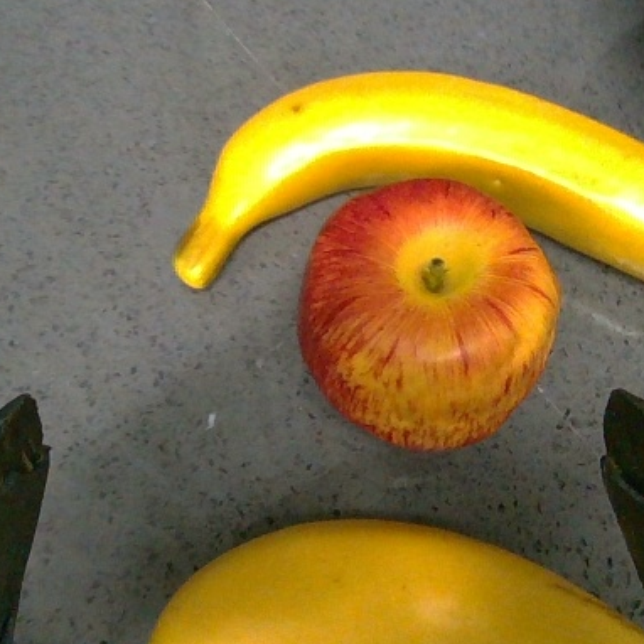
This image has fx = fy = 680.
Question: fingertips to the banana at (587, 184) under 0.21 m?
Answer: yep

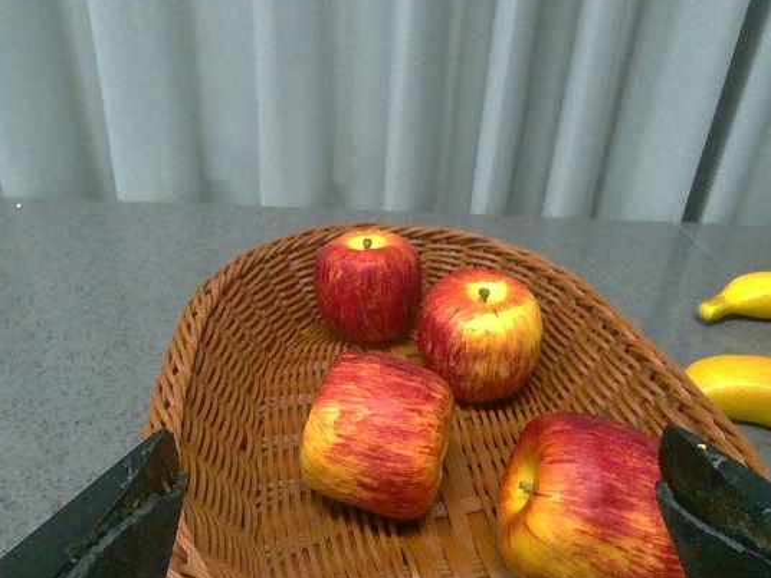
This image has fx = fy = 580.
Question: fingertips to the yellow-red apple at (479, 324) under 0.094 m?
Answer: nope

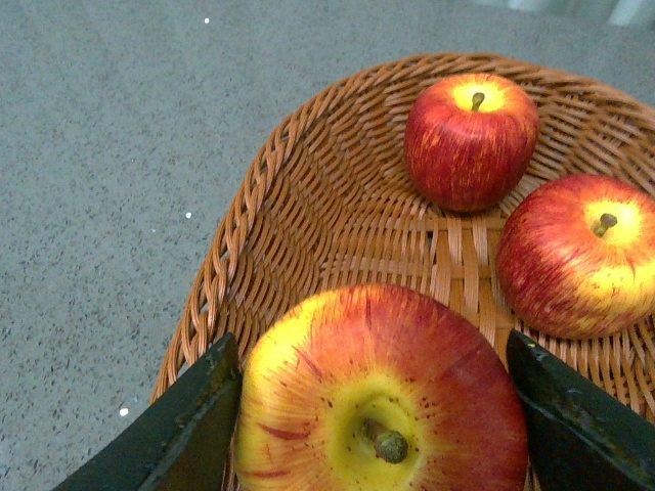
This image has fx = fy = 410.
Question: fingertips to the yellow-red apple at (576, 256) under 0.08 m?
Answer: nope

